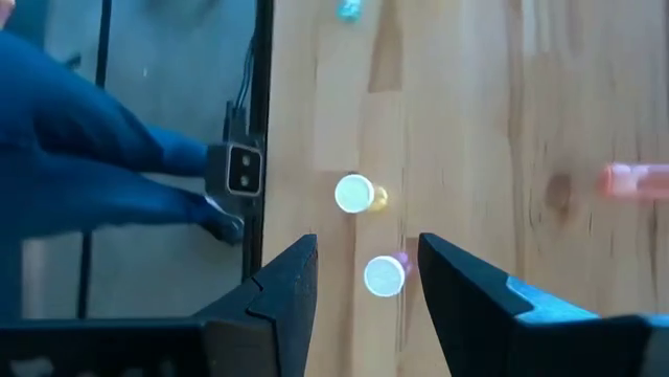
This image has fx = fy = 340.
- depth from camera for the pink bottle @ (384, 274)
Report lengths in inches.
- The depth is 8.8 inches.
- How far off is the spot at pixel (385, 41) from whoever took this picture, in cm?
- It's 30.1 centimeters away.
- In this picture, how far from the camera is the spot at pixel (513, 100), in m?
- Somewhere near 0.261 meters.
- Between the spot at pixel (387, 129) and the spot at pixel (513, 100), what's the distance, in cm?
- Close to 10.1 centimeters.
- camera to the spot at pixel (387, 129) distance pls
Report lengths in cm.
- Close to 29.4 centimeters.
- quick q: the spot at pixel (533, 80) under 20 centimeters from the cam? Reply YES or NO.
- NO
